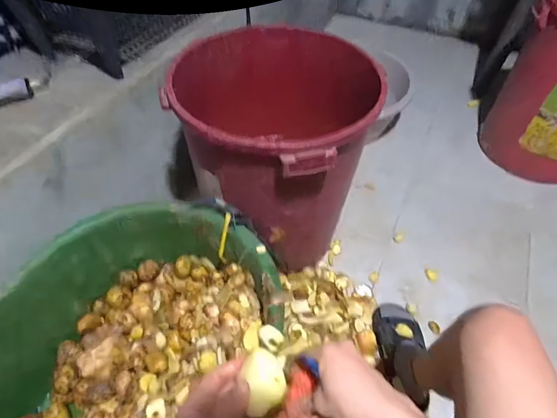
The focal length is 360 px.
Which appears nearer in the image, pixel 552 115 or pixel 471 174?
pixel 552 115

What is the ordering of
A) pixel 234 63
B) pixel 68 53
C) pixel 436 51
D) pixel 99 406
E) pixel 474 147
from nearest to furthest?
pixel 99 406
pixel 234 63
pixel 68 53
pixel 474 147
pixel 436 51

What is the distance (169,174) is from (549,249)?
122.6cm

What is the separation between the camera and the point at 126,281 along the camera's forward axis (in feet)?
2.830

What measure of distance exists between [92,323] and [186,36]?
0.840 m

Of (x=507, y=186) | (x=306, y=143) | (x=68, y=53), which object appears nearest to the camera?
(x=306, y=143)

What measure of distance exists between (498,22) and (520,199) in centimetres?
116.1

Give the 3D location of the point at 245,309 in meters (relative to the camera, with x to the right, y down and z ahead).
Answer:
(-0.066, 0.205, 0.726)

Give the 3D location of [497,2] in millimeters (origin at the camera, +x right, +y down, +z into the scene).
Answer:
(1142, -1074, 1850)

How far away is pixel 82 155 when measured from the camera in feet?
2.658

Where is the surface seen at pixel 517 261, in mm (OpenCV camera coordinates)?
(738, 162, 1097)

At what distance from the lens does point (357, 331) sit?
0.913 m

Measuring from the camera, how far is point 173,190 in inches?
45.14

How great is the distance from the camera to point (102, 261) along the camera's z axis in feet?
2.745

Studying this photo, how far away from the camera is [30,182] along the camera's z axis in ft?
2.285

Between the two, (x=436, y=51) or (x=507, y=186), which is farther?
(x=436, y=51)

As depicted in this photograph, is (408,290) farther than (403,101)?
No

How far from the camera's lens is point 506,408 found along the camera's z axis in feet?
1.283

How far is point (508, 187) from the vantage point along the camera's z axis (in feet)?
4.128

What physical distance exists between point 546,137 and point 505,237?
1.162 ft

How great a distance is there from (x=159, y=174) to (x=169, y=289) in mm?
369

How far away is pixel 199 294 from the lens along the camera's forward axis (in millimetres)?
881

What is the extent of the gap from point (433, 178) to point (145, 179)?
1.058m
